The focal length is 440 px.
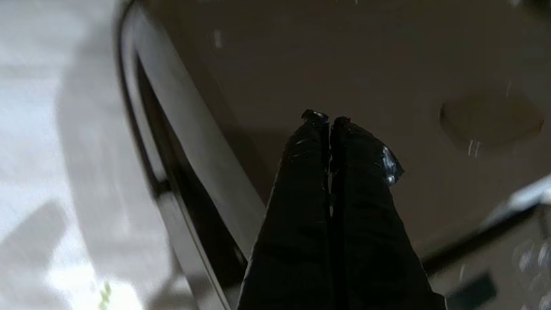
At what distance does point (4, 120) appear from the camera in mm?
415

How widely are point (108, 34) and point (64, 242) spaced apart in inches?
8.54

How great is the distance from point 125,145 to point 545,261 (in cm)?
36.6

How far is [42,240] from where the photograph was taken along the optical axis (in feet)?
1.268

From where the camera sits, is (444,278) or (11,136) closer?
(444,278)

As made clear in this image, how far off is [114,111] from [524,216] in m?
0.370

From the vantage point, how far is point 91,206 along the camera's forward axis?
410mm

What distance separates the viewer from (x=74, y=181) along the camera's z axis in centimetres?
41.5

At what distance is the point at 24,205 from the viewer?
1.294 ft

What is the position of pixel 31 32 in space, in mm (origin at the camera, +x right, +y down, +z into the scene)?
(-239, -119, 445)

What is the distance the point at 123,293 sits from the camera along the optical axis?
1.268ft

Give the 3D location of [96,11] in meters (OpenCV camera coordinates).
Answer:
(-0.188, -0.150, 0.478)

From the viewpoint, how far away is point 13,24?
441 millimetres

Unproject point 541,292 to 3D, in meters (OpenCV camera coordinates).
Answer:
(0.170, 0.088, 0.281)

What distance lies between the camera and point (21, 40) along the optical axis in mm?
439

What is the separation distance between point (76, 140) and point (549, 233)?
15.80 inches

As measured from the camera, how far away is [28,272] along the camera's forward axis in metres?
0.373

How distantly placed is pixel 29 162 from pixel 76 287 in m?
0.122

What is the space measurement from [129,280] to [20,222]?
0.345ft

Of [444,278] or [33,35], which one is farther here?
[33,35]
